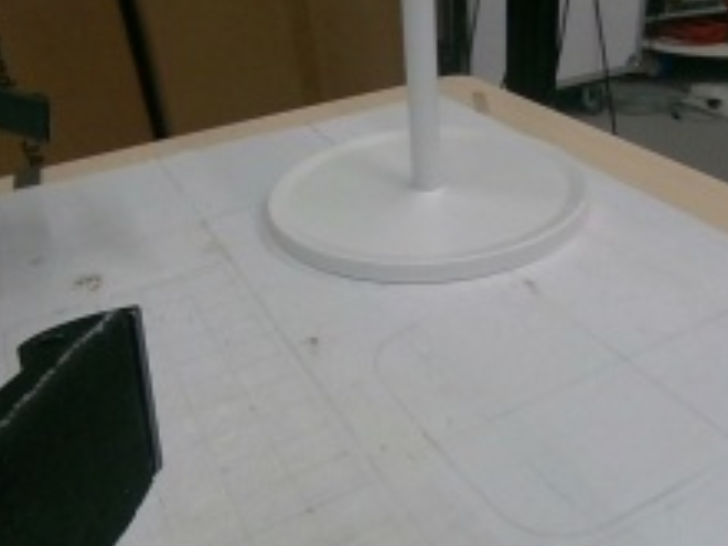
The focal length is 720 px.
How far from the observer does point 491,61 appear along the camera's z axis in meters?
2.061

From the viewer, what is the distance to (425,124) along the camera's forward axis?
44.9 centimetres

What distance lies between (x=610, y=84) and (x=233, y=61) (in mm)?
1383

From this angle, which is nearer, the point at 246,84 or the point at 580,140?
the point at 580,140

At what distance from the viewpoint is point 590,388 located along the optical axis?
0.986ft

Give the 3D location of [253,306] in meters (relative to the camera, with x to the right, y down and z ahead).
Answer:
(-0.058, 0.018, 0.389)

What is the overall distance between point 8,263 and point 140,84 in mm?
1540

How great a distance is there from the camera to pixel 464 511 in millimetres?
253

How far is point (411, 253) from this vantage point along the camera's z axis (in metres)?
0.398

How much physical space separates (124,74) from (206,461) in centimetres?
175.1

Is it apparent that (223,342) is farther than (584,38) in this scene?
No

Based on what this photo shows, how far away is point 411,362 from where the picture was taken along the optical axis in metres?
0.332

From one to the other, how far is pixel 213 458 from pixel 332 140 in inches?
13.97

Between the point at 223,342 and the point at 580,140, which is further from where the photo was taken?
the point at 580,140

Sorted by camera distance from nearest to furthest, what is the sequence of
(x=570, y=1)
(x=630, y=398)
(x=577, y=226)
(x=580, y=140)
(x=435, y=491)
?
1. (x=435, y=491)
2. (x=630, y=398)
3. (x=577, y=226)
4. (x=580, y=140)
5. (x=570, y=1)

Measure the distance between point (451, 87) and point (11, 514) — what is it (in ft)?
2.361

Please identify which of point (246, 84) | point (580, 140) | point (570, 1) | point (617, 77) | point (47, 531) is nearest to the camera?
point (47, 531)

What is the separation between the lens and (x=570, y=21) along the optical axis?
232.8cm

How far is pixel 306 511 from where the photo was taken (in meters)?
0.263

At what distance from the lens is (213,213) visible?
19.60 inches

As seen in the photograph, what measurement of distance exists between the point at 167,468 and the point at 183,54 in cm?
168.1

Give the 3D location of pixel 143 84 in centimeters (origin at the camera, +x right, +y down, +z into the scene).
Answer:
(-56.1, -48.4, 192.1)

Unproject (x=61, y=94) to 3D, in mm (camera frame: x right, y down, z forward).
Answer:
(-727, -431, 1817)
